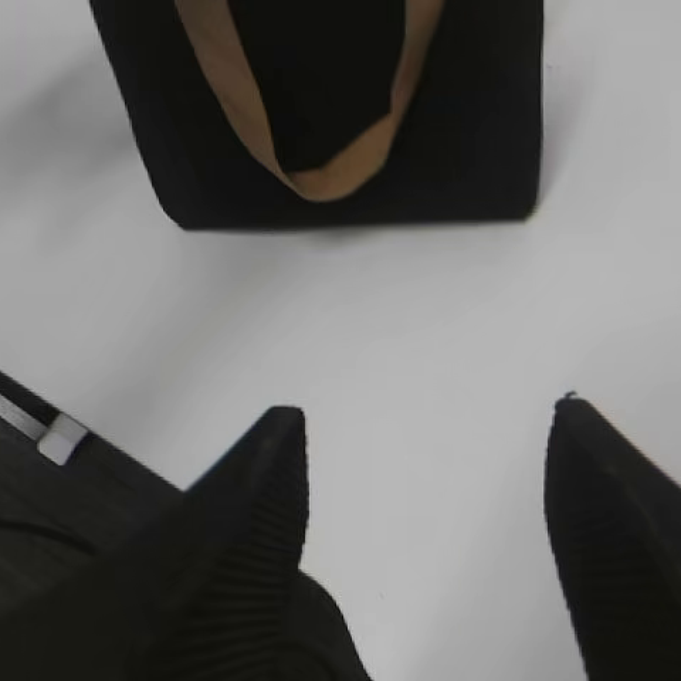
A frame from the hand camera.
1. In the gripper's own coordinates, how far up or down is the bag at pixel (314, 78) from its approach axis?
up: 1.3 inches
2. How far is the bag at pixel (314, 78) in front of your fingers, counting only the gripper's forward direction?
11.6 inches
3. Tell me whether the bag at pixel (314, 78) is left or right of the end effector.
left
